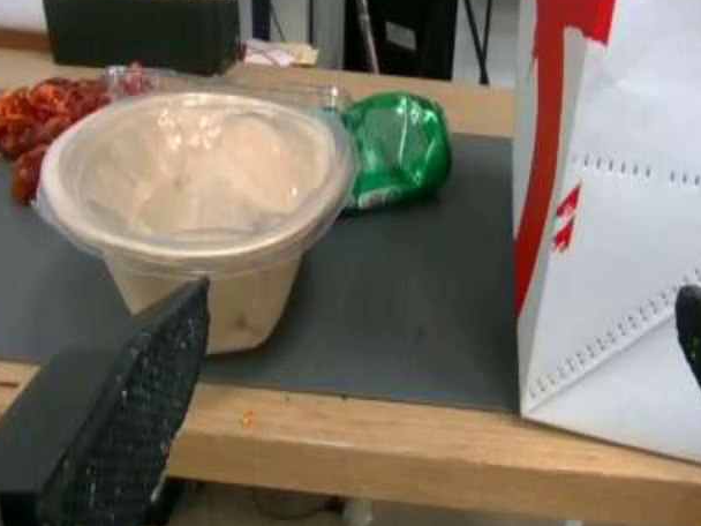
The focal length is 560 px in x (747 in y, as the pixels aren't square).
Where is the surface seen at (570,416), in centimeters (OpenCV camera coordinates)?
(9.7, 5.1, 23.9)

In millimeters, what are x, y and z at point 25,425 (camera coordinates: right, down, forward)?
(-46, 17, 82)

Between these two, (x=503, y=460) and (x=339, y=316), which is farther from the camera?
(x=339, y=316)

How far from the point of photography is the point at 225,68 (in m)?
0.813

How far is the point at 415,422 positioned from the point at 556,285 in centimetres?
8.2

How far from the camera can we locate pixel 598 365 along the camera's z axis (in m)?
0.225

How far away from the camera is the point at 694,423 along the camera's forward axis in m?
0.218

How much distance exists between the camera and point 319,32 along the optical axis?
83.59 inches

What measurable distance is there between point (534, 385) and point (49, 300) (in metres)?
0.280

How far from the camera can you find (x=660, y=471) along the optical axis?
227 millimetres

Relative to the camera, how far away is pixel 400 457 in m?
0.241

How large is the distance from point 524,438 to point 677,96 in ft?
0.410

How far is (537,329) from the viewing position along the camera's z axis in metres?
0.232

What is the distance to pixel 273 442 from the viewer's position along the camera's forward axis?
25.1 cm

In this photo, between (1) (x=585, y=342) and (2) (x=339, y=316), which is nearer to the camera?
(1) (x=585, y=342)

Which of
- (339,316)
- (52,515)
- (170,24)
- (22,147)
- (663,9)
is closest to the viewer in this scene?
(52,515)

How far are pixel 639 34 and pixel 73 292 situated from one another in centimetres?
32.4

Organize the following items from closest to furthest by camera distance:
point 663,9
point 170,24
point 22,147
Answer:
point 663,9
point 22,147
point 170,24

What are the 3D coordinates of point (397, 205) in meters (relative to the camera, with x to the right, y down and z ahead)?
(0.040, -0.036, 0.469)

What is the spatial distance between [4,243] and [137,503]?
0.363m

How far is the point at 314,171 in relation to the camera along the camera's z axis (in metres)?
0.330

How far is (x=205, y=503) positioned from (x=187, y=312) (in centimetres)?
126.1
